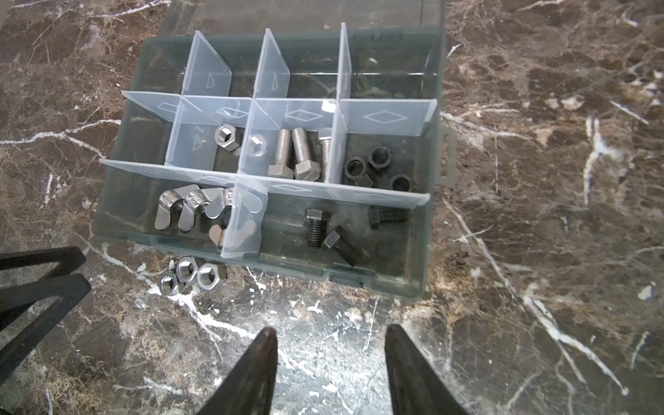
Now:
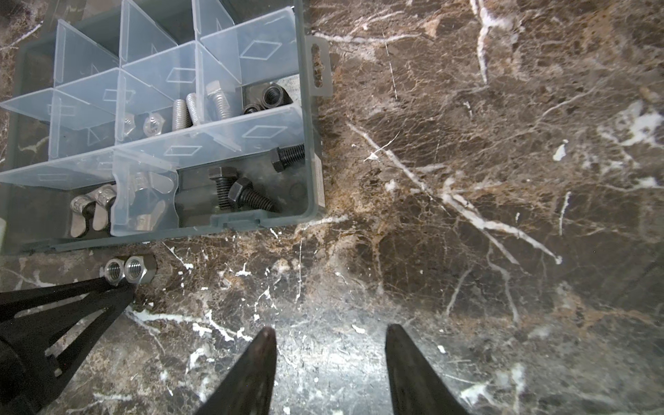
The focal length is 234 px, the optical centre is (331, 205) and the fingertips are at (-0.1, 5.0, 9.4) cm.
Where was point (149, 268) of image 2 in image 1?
[221, 278]
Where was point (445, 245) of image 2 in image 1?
[518, 344]
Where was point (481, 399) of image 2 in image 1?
out of view
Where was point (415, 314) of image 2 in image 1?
[476, 398]
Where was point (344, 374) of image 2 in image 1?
out of view
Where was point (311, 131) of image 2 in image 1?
[429, 216]
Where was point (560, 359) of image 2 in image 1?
out of view
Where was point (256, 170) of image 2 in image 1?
[345, 217]
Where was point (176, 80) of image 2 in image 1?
[295, 116]
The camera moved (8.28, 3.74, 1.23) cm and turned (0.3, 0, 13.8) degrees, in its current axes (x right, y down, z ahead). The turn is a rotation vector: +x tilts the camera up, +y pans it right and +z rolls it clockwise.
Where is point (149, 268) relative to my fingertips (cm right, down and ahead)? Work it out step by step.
Match in image 1: (221, 278)
Lens distortion: small
Corrected for the turn = (221, 278) rotated by (-0.3, 0, -13.8) degrees = (242, 304)
Disparity in x = 242 − 149 = 93 px
Pixels from centre = 242 − 331 = -89 px
Depth = (focal length × move right − pixels from centre × move ahead) / disparity = (234 × 8.28 − (-89) × 1.23) / 93 = (1937.52 − (-109.47)) / 93 = 2046.99 / 93 = 22.0 cm
Right of the camera ≈ -17.3 cm
Down from the camera ≈ 5.6 cm
From the fingertips = (right, down, depth) − fingertips = (-17.3, 5.6, 22.0) − (-0.1, 5.0, 9.4) = (-17.2, 0.6, 12.6) cm
Between the fingers? no
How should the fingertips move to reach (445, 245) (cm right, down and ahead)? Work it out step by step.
Match in image 1: (518, 344)
Lens distortion: small
Corrected for the turn = (518, 344) rotated by (-0.3, 0, -13.8) degrees = (546, 297)
Disparity in x = 546 − 445 = 101 px
Pixels from centre = 546 − 331 = 215 px
Depth = (focal length × move right − pixels from centre × move ahead) / disparity = (234 × 8.28 − 215 × 1.23) / 101 = (1937.52 − 264.45) / 101 = 1673.07 / 101 = 16.6 cm
Right of the camera = (x − centre x) × depth / focal length = (445 − 331) × 16.6 / 234 = 8.1 cm
Down from the camera = (y − centre y) × depth / focal length = (245 − 205) × 16.6 / 234 = 2.8 cm
From the fingertips = (right, down, depth) − fingertips = (8.1, 2.8, 16.6) − (-0.1, 5.0, 9.4) = (8.2, -2.2, 7.2) cm
Between the fingers? no
